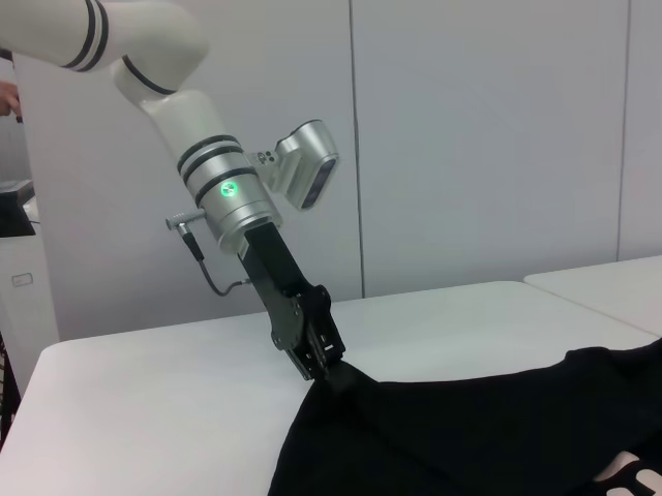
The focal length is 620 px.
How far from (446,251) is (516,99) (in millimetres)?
227

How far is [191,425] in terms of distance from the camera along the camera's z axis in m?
0.48

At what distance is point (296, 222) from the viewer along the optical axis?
81.1cm

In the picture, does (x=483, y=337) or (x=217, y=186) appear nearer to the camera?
(x=217, y=186)

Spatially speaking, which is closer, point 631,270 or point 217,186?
point 217,186

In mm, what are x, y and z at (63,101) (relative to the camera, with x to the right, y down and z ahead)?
(-307, -165, 709)

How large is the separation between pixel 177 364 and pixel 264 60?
1.243ft

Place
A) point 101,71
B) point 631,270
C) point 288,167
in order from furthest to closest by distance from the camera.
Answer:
point 631,270 > point 101,71 > point 288,167

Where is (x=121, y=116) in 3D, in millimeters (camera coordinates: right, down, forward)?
(-248, -153, 726)

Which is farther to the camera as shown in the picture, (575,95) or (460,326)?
(575,95)

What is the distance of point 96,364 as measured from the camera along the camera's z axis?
0.62 meters

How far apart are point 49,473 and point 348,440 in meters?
0.20

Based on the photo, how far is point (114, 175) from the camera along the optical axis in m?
0.74

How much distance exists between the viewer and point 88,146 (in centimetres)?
72.5

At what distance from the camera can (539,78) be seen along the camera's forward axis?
2.811 ft

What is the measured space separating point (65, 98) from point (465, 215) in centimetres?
52.4

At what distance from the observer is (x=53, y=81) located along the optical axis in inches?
27.64

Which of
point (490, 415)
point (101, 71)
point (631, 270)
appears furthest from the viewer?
point (631, 270)

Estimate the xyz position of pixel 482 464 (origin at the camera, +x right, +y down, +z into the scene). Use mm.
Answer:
(92, 136, 399)

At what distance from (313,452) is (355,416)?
0.06 metres

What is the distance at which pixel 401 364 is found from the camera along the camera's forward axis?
0.58 meters

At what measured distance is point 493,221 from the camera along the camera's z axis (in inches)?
34.83

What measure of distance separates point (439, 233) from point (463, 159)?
10.5 cm
